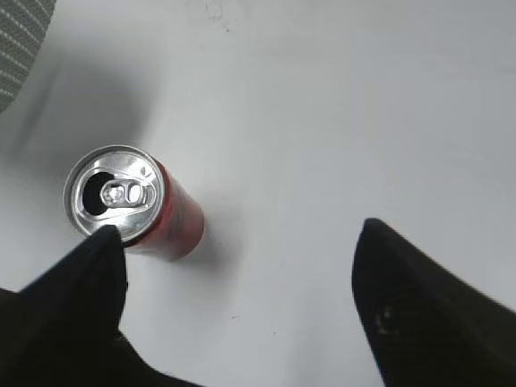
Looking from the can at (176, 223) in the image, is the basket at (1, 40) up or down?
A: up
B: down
A
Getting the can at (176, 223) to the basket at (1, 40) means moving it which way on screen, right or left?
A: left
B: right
A
